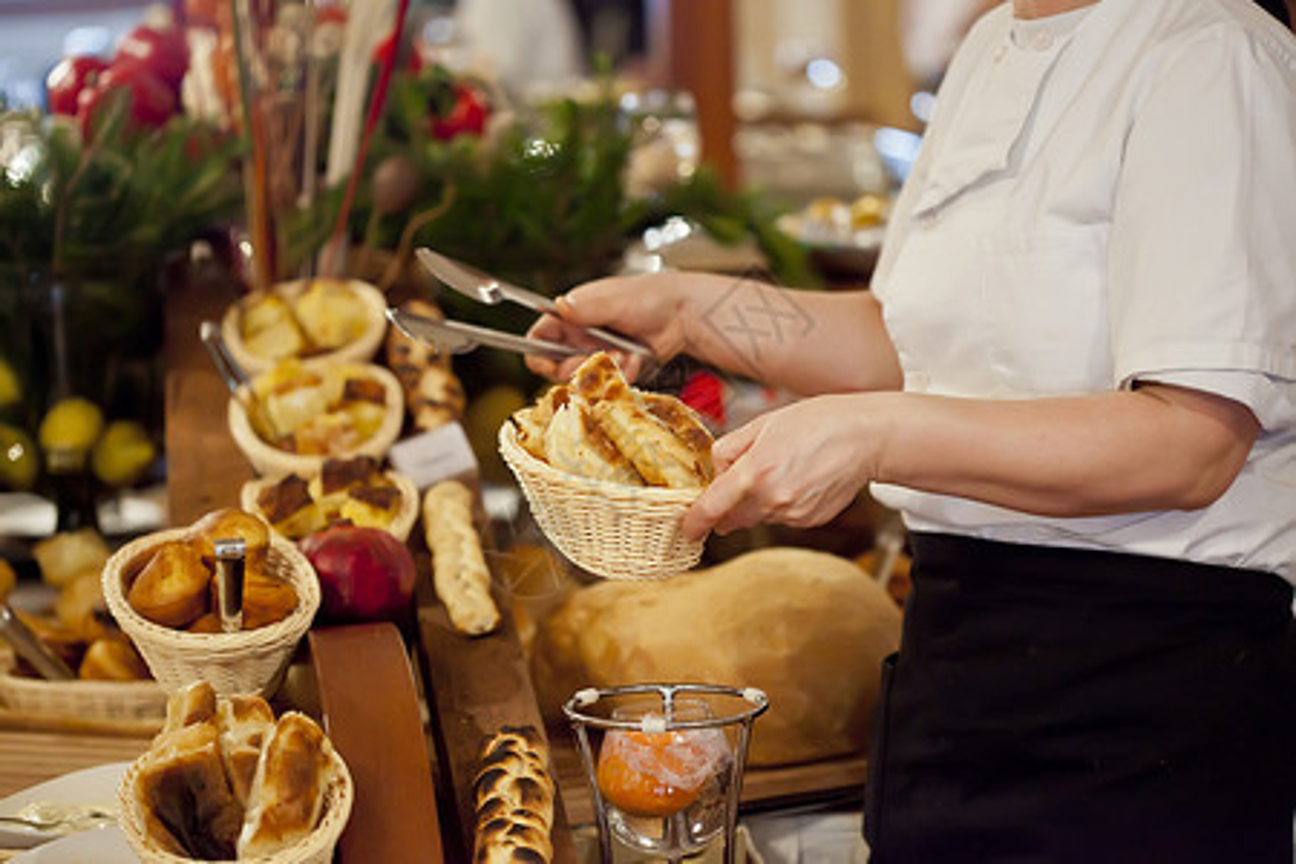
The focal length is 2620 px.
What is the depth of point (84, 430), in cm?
291.0
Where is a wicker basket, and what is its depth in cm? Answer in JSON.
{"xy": [214, 649], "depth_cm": 207.5}
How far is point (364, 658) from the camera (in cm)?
206.0
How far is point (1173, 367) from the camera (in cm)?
193.3
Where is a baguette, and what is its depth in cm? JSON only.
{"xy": [459, 560], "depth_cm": 236.4}
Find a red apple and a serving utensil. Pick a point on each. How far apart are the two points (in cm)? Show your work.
Red apple: at (361, 574), depth ≈ 218.8 cm
Serving utensil: at (511, 295), depth ≈ 225.1 cm
Difference in the image plane ≈ 26.6 cm
Depth difference = 225.1 − 218.8 = 6.3 cm
Total distance = √(difference in the image plane² + depth difference²) = √(26.6² + 6.3²) = 27.3 cm
